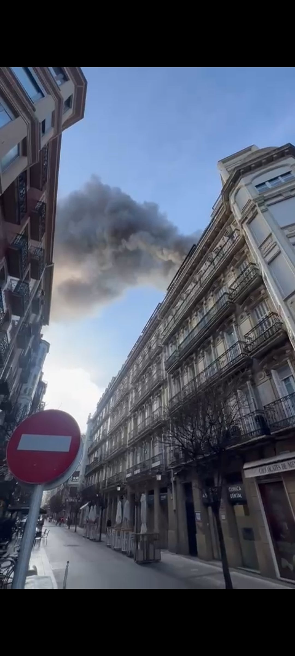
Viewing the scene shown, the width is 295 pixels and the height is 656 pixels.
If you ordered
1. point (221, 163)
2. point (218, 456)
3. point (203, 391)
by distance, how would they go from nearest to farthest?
point (218, 456)
point (203, 391)
point (221, 163)

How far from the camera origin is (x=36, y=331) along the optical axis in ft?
79.8

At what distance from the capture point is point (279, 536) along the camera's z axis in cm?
813

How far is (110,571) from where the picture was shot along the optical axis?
272 inches

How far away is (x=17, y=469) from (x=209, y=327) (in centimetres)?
1276

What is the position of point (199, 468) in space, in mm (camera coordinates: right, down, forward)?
(1675, 4510, 8539)

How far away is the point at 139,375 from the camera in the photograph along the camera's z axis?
25.2 meters

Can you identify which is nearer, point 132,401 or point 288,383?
point 288,383

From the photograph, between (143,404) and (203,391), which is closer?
(203,391)

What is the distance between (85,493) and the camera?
1367 inches

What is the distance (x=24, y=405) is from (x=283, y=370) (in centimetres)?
2690

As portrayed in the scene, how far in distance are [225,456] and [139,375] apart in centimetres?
1641

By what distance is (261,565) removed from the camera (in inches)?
325

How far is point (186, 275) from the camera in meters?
18.9

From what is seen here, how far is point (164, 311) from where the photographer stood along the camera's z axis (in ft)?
72.7

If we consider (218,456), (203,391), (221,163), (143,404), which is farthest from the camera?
(143,404)

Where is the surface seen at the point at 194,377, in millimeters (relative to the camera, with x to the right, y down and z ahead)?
(2409, 2563, 13711)

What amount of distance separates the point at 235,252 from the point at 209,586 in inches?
523

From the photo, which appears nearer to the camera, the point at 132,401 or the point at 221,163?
the point at 221,163

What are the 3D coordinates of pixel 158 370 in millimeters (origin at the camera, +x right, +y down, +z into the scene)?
(833, 3387, 21125)

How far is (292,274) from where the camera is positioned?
30.8ft

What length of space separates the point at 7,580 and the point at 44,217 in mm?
15958

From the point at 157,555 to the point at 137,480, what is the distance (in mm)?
9244
